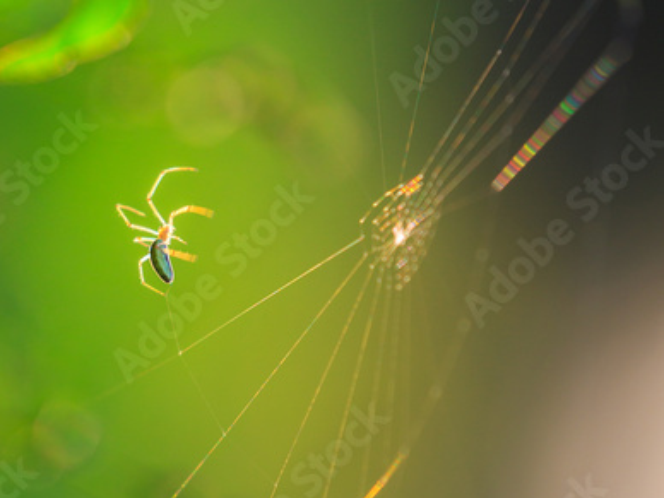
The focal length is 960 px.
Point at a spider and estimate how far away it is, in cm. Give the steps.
Position in the image: (163, 233)
Opposite edges: (154, 290), (173, 166)
Size in pixels = √((173 - 154)² + (290 - 166)²) = 125 px
Real size ≈ 1.4 cm
Depth = focal length × real size / size in pixels = 960 × 1.4 / 125 = 10.8 cm
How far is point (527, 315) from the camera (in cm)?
15.5
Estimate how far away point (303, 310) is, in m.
0.134
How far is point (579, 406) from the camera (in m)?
0.157
